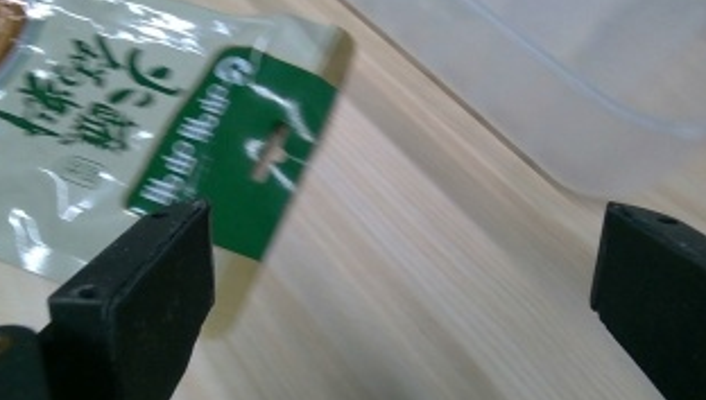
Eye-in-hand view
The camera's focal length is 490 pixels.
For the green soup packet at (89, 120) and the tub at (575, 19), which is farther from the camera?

tub

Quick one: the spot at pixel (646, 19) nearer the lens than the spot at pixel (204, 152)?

No.

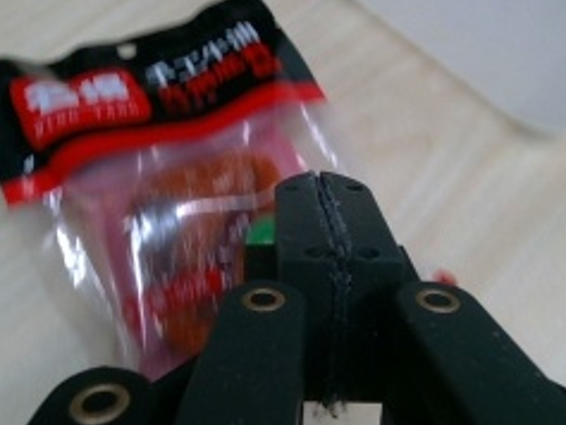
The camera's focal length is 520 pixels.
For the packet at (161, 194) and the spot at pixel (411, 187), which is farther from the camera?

spot at pixel (411, 187)

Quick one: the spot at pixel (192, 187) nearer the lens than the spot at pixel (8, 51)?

Yes.

